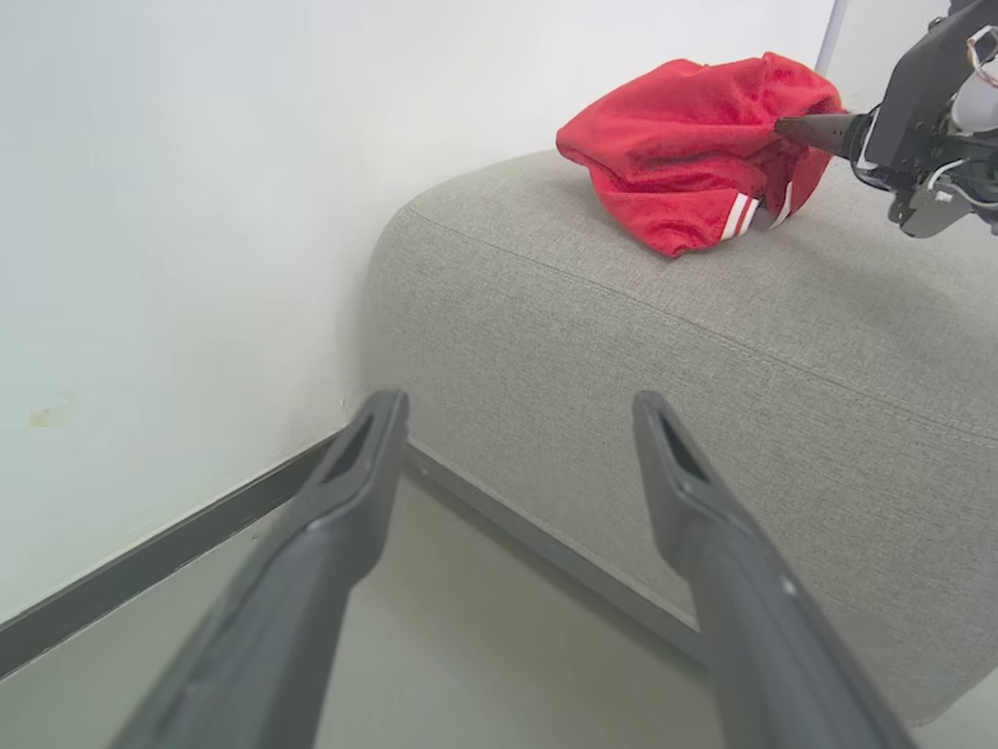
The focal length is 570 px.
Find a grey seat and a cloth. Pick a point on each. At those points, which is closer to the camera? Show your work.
Grey seat: pixel (855, 352), depth ≈ 33.7 cm
Cloth: pixel (680, 149), depth ≈ 40.4 cm
Depths: 33.7 < 40.4
Answer: grey seat
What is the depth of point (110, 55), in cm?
34.6
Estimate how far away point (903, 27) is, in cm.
120.4
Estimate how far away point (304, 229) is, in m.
0.51
